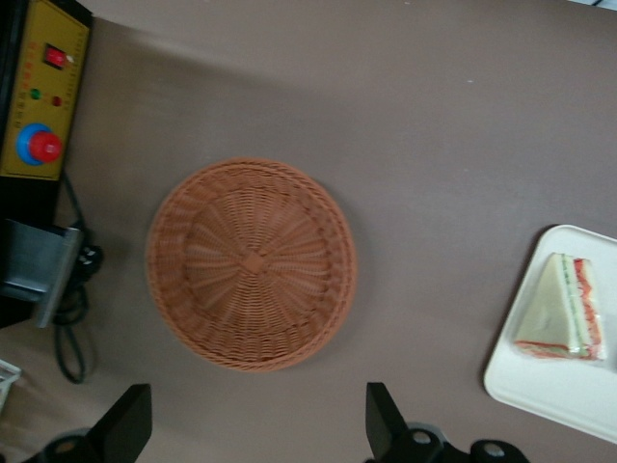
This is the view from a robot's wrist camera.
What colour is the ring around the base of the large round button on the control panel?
Blue

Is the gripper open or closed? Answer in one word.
Open

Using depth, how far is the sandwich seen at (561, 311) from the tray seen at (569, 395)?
Approximately 13 centimeters

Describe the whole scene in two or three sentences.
A round woven basket sits empty on a plain greyish-brown surface, with a wedge-shaped sandwich on a white tray to its right. At the upper left is a yellow control panel with a red button, and a black cable lies below it. Two dark gripper fingers reach in from the bottom edge.

